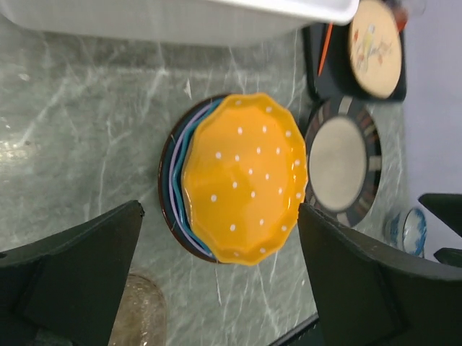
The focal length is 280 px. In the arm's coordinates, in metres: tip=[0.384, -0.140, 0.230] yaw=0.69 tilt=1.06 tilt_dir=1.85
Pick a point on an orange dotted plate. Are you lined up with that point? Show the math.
Orange dotted plate: at (244, 178)
Spot straight below the gripper: (119, 195)
Error right in the picture ≈ 0.120 m
Error up in the picture ≈ 0.021 m
Picture right, in the arm's axes = (cos(yaw), sin(yaw)) = (cos(0.69), sin(0.69)) = (0.771, 0.637)
Picture up, in the arm's axes = (-sin(yaw), cos(yaw)) = (-0.637, 0.771)
Move = error right × picture right + error up × picture up = 0.120 × (0.771, 0.637) + 0.021 × (-0.637, 0.771) = (0.079, 0.093) m
Goal = tip + move = (0.384, -0.140) + (0.079, 0.093) = (0.463, -0.047) m
Distance to move = √(0.079² + 0.093²) = 0.122 m
Lined up (within 0.02 m)? 0.122 ≥ 0.02, so no
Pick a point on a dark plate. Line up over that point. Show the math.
Dark plate: at (349, 107)
Spot straight below the gripper: (119, 195)
Error right in the picture ≈ 0.349 m
Error up in the picture ≈ 0.146 m
Picture right, in the arm's axes = (cos(yaw), sin(yaw)) = (cos(0.69), sin(0.69)) = (0.771, 0.637)
Picture up, in the arm's axes = (-sin(yaw), cos(yaw)) = (-0.637, 0.771)
Move = error right × picture right + error up × picture up = 0.349 × (0.771, 0.637) + 0.146 × (-0.637, 0.771) = (0.176, 0.335) m
Goal = tip + move = (0.384, -0.140) + (0.176, 0.335) = (0.560, 0.195) m
Distance to move = √(0.176² + 0.335²) = 0.378 m
Already lined up (within 0.02 m)? 0.378 ≥ 0.02, so no
